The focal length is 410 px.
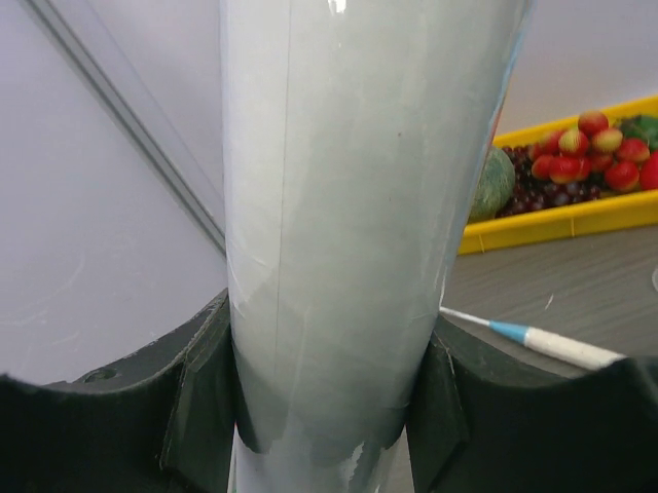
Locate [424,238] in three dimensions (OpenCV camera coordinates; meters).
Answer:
(0.017, -0.002, 0.074)

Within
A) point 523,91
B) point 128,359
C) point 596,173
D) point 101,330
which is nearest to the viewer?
point 128,359

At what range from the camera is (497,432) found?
62 millimetres

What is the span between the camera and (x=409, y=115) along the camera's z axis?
6.1 centimetres

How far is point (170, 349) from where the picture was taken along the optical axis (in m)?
0.085

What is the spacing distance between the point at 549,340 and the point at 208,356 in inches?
18.61

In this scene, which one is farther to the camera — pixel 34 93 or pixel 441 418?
pixel 34 93

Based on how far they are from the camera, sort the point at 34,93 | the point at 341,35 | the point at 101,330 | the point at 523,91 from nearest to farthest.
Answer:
the point at 341,35, the point at 101,330, the point at 34,93, the point at 523,91

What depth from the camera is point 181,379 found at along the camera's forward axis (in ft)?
0.255

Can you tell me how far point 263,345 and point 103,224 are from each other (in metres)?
0.537

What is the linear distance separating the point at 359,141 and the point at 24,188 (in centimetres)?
51.6

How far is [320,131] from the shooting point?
0.064 m

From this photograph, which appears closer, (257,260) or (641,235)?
(257,260)

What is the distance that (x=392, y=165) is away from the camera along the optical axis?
0.065 meters

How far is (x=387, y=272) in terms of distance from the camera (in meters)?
0.076

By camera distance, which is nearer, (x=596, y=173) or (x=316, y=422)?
(x=316, y=422)

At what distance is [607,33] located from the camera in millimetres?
677

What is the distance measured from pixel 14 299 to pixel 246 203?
16.76 inches

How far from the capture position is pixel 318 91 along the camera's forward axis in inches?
2.41

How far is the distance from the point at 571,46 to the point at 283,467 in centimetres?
82.3

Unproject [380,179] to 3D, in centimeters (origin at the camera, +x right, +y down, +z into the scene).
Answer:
(0.8, -1.1, 6.6)

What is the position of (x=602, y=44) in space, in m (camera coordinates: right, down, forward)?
(0.470, -0.352, 0.687)

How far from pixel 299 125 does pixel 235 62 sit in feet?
0.054
